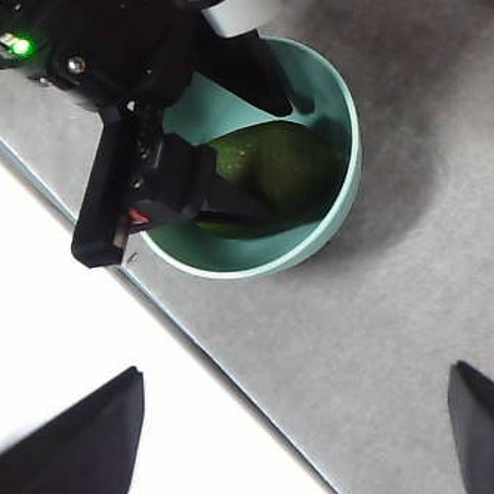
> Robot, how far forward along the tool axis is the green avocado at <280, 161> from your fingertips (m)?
0.193 m
